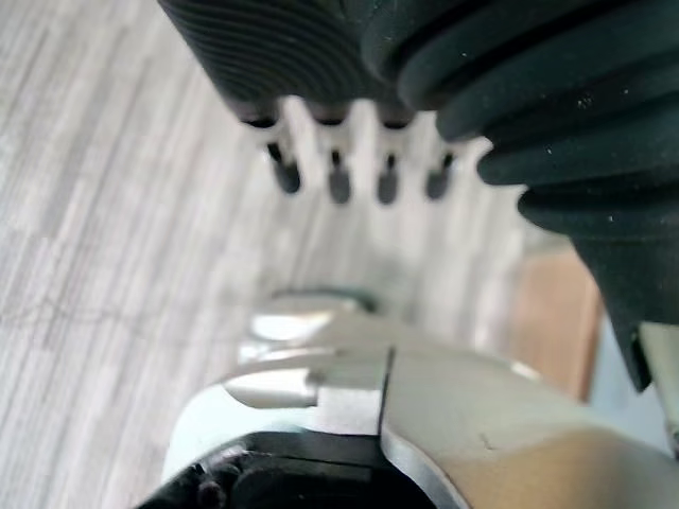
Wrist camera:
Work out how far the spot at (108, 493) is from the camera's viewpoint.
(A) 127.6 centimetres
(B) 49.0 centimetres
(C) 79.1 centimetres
B
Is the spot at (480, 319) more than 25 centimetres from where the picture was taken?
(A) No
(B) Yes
B
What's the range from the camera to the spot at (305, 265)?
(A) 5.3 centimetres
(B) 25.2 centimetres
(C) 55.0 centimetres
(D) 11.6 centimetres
C
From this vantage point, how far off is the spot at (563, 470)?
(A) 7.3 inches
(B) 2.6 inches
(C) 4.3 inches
B
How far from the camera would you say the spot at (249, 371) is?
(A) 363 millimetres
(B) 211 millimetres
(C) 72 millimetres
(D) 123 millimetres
D
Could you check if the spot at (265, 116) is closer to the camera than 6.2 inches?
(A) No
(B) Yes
B
